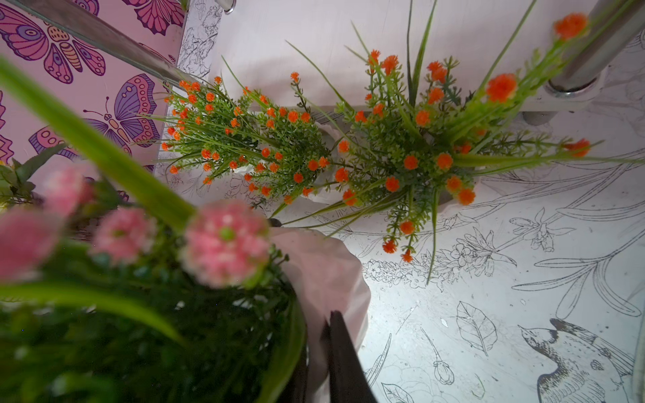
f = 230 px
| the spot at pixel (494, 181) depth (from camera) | 245 millimeters |
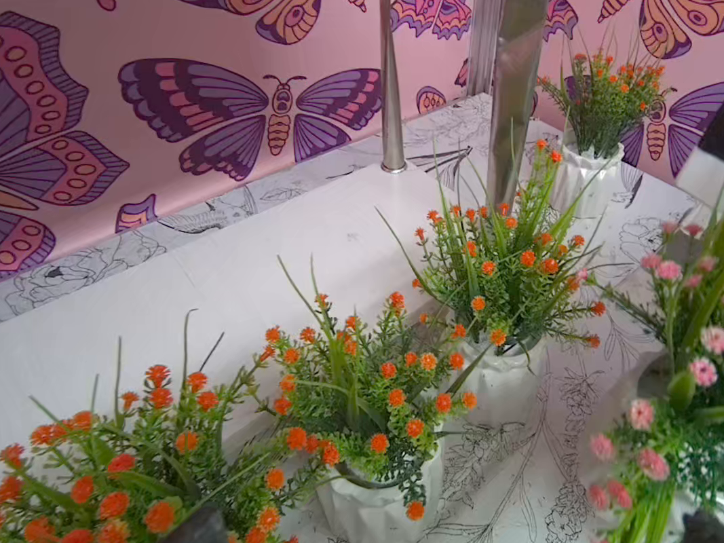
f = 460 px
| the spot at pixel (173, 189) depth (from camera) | 648 millimeters |
